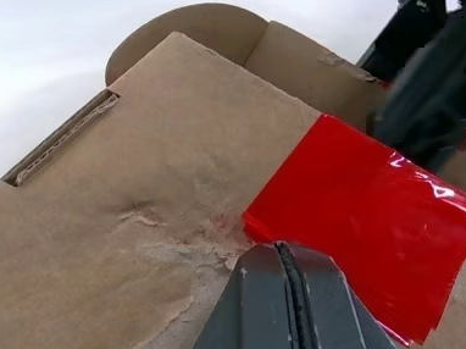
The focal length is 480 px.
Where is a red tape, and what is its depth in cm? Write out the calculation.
Position in the image: (365, 217)
Opposite edges: (282, 163), (454, 281)
Size in pixels = √((454 − 282)² + (281 − 163)²) = 209 px
Actual size ≈ 4.7 cm
Depth = focal length × actual size / size in pixels = 480 × 4.7 / 209 = 10.8 cm
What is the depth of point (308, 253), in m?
0.087
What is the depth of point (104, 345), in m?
0.096
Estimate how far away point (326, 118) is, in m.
0.122
